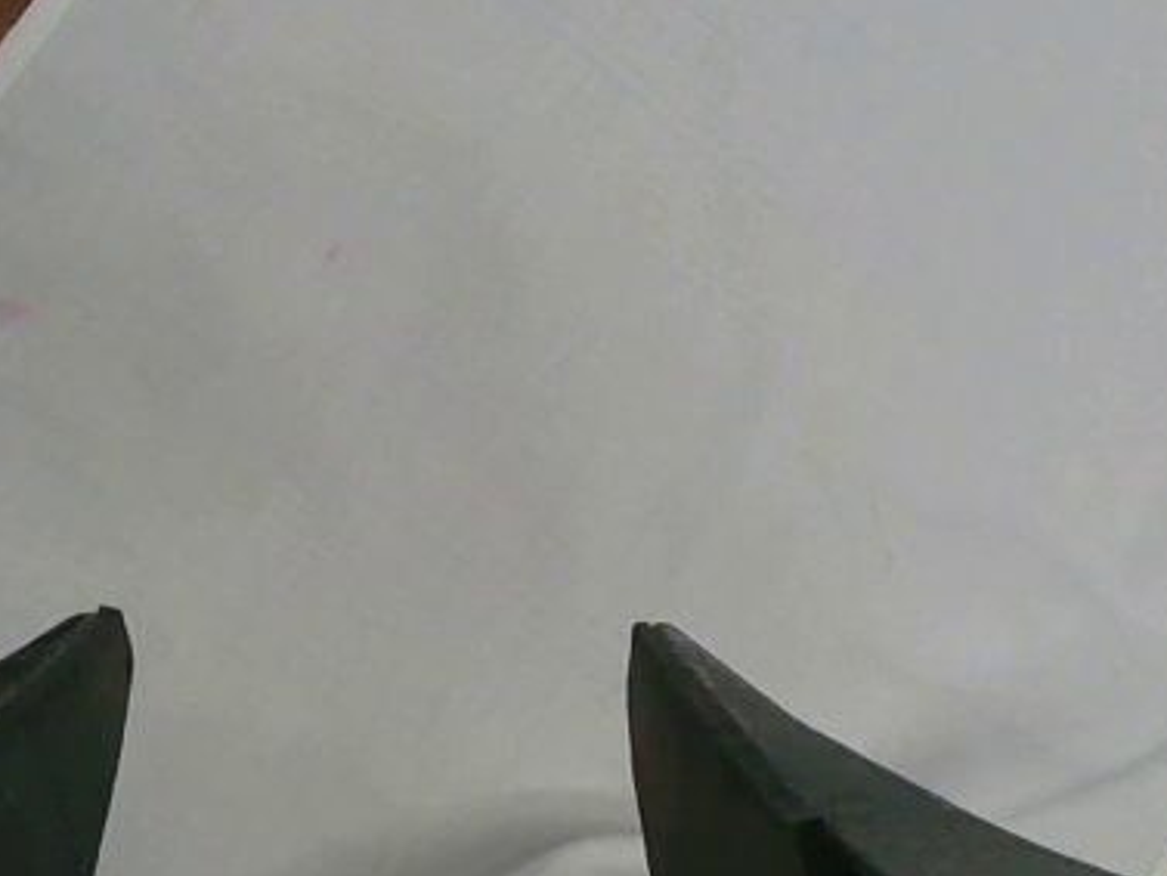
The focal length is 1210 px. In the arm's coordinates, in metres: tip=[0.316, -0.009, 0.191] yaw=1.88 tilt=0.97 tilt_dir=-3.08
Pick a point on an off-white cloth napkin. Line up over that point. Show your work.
Off-white cloth napkin: pixel (602, 159)
Where the gripper would land: (169, 590)
Gap right in the image ≈ 0.125 m
Gap up in the image ≈ 0.128 m
Image right, in the arm's axes = (cos(yaw), sin(yaw)) = (cos(1.88), sin(1.88)) = (-0.304, 0.953)
Image up, in the arm's axes = (-sin(yaw), cos(yaw)) = (-0.953, -0.304)
Move = gap right * image right + gap up * image up = 0.125 * (-0.304, 0.953) + 0.128 * (-0.953, -0.304) = (-0.160, 0.080) m
Target = tip + move = (0.316, -0.009) + (-0.160, 0.080) = (0.156, 0.071) m
Length of the move = sqrt((-0.160)^2 + 0.080^2) = 0.179 m
Lined up already (within 0.02 m)? 0.179 >= 0.02, so no
